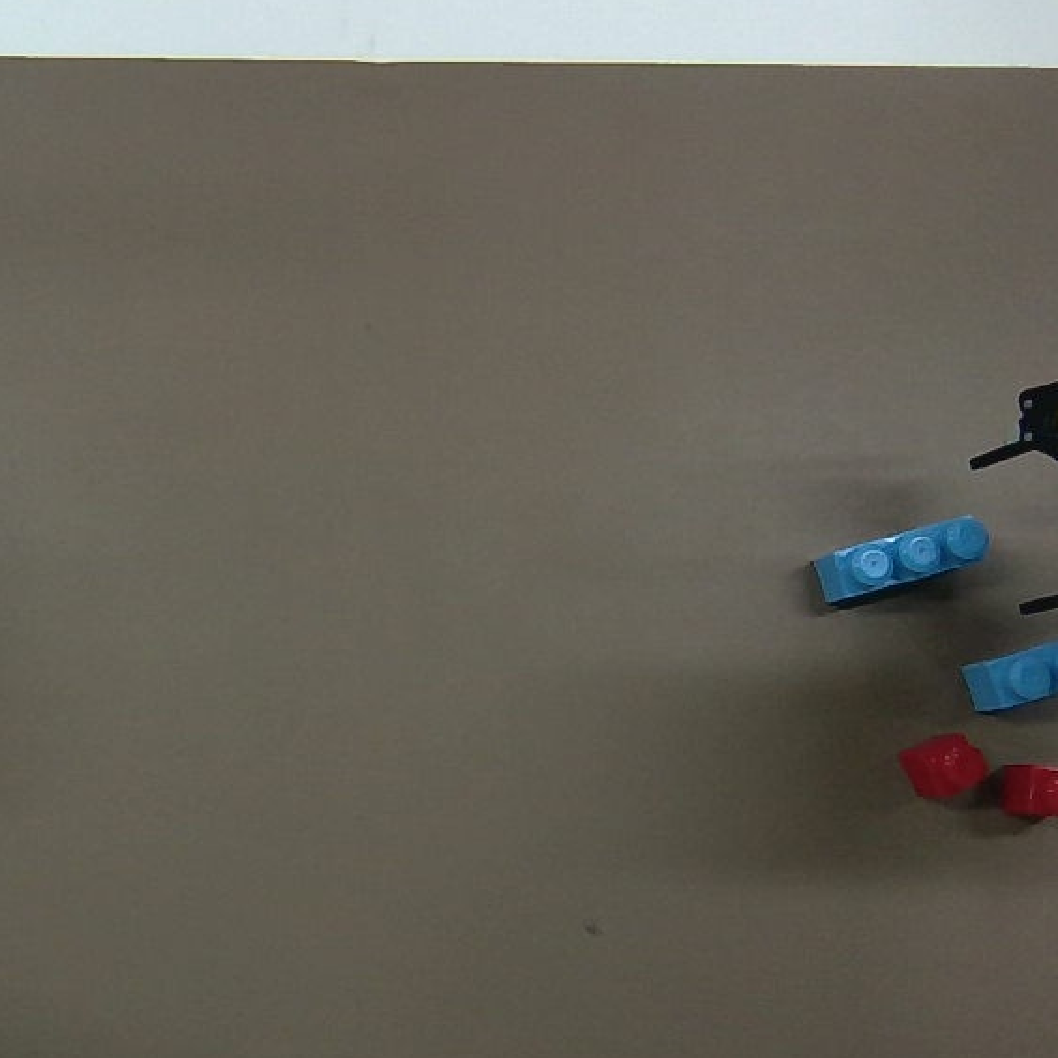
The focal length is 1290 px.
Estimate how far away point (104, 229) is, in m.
0.887
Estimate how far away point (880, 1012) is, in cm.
82.6
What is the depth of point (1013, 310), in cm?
88.1
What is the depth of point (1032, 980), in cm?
83.3
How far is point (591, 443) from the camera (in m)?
0.875
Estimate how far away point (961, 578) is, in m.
0.850
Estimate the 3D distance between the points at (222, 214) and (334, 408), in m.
0.157
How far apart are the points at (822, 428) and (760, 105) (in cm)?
23.3
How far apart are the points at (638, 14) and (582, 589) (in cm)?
41.5
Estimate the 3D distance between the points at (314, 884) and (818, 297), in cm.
52.5
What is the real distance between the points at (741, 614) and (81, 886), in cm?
47.1
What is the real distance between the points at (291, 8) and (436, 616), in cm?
44.3
